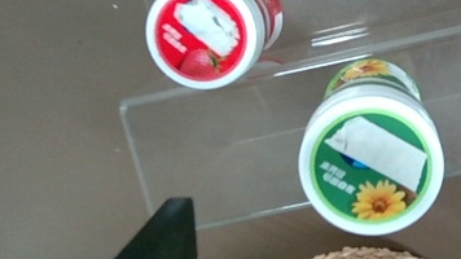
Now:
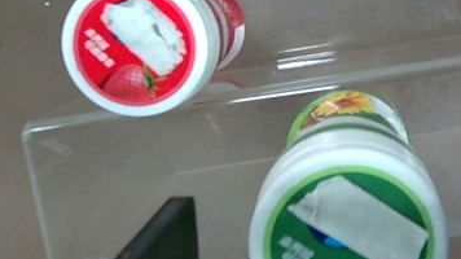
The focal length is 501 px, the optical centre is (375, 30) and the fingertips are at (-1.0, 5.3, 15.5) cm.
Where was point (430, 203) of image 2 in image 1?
[427, 133]
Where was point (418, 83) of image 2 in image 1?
[426, 50]
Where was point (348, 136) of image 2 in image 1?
[366, 89]
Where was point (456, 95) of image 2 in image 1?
[457, 57]
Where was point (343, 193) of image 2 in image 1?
[363, 129]
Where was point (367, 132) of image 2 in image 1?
[380, 86]
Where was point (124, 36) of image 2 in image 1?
[193, 28]
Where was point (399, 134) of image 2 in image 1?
[410, 89]
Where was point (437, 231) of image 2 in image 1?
[433, 152]
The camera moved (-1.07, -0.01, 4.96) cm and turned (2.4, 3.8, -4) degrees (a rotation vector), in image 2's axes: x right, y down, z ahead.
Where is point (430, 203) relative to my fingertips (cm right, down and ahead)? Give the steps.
In image 1: (427, 133)
Lens distortion: small
Corrected for the turn = (427, 133) rotated by (-2.4, -3.8, 4) degrees = (386, 157)
Disparity in y = 157 − 203 = -46 px
Pixels from centre = 157 − 30 = 127 px
Depth = (focal length × move down − pixels from centre × move ahead) ÷ disparity = (501 × (-0.01) − 127 × 4.96) ÷ (-46) = (-5.01 − 629.92) ÷ (-46) = -634.93 ÷ (-46) = 13.8 cm
Right of the camera = (x − centre x) × depth ÷ focal length = (430 − 375) × 13.8 ÷ 501 = 1.5 cm
Down from the camera = (y − centre y) × depth ÷ focal length = (203 − 30) × 13.8 ÷ 501 = 4.8 cm
Offset = (right, down, depth) − fingertips = (1.5, 4.8, 13.8) − (-1.0, 5.3, 15.5) = (2.5, -0.5, -1.7) cm
Between the fingers? maybe
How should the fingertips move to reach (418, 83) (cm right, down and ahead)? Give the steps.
In image 1: (426, 50)
Lens distortion: small
Corrected for the turn = (426, 50) rotated by (-2.4, -3.8, 4) degrees = (390, 73)
Disparity in x = 390 − 418 = -28 px
Pixels from centre = 390 − 375 = 15 px
Depth = (focal length × move right − pixels from centre × move ahead) ÷ disparity = (501 × (-1.07) − 15 × 4.96) ÷ (-28) = (-536.07 − 74.4) ÷ (-28) = -610.47 ÷ (-28) = 21.8 cm
Right of the camera = (x − centre x) × depth ÷ focal length = (418 − 375) × 21.8 ÷ 501 = 1.9 cm
Down from the camera = (y − centre y) × depth ÷ focal length = (83 − 30) × 21.8 ÷ 501 = 2.3 cm
Offset = (right, down, depth) − fingertips = (1.9, 2.3, 21.8) − (-1.0, 5.3, 15.5) = (2.9, -3.0, 6.3) cm
Between the fingers? no
